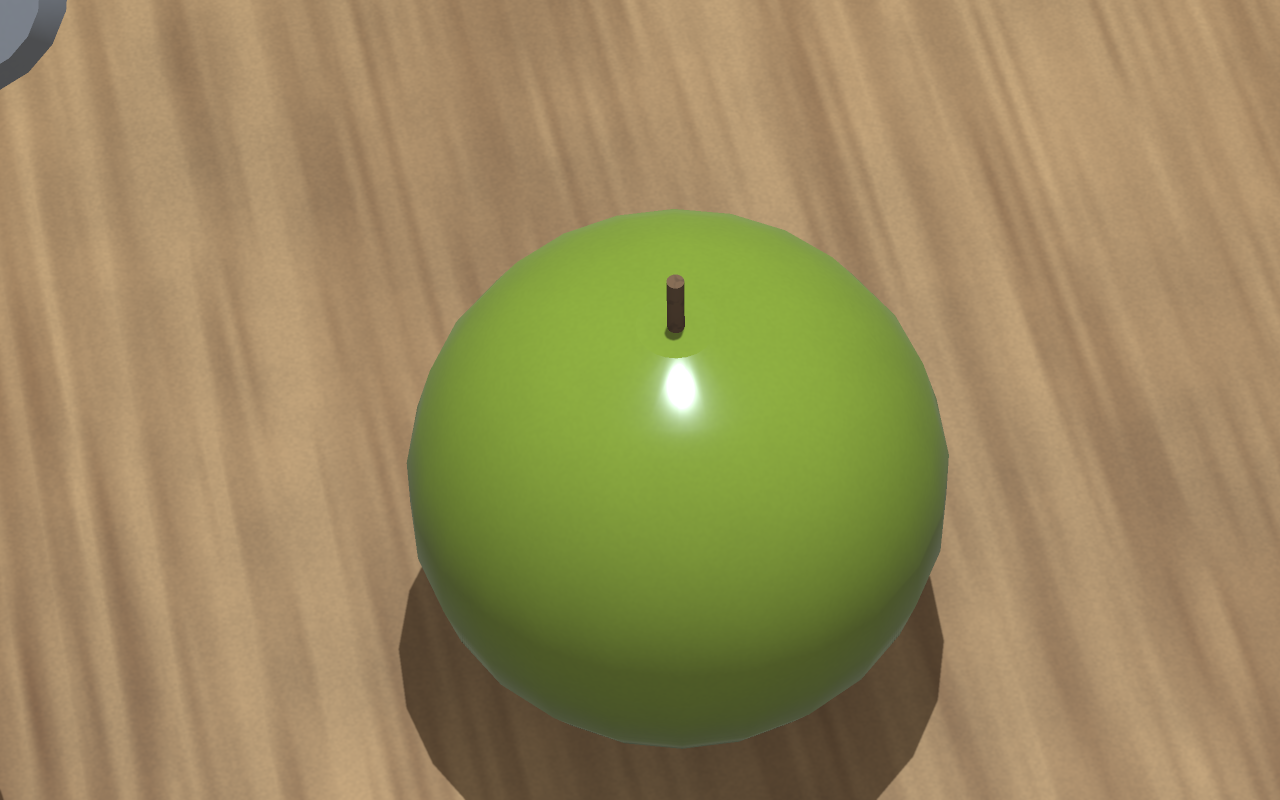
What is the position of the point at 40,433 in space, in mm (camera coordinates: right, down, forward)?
(-95, 5, 759)

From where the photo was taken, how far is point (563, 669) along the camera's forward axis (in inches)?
26.88

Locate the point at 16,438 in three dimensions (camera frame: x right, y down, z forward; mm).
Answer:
(-99, 6, 758)

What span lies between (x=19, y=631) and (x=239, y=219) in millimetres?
86

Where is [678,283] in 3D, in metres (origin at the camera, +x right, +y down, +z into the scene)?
(0.005, -0.016, 0.669)

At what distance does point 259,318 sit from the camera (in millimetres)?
772

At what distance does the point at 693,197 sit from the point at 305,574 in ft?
0.315

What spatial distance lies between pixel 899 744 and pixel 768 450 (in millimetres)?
71

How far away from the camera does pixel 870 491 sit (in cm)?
67.8

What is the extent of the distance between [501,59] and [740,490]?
157mm

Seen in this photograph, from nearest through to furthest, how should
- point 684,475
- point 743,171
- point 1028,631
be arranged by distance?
point 684,475
point 1028,631
point 743,171

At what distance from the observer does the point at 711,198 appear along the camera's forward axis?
2.578ft

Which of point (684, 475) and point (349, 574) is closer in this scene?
point (684, 475)

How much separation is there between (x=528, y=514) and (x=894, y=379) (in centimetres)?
5.7

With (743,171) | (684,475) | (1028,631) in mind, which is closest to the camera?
(684,475)

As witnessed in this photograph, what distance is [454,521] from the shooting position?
68.4cm

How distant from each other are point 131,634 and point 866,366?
5.06 inches

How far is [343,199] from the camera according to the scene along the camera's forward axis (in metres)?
0.787

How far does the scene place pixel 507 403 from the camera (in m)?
0.678

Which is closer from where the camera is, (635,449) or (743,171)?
(635,449)

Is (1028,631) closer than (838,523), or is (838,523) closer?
(838,523)

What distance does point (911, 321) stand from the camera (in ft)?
2.526

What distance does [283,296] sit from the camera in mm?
775
